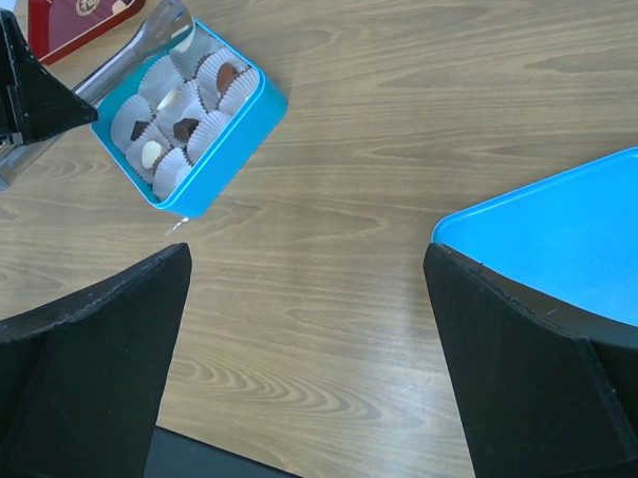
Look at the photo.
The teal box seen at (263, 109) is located 33 centimeters from the end effector's fingertips.
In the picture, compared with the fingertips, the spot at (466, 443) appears lower.
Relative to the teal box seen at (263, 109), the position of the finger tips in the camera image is lower.
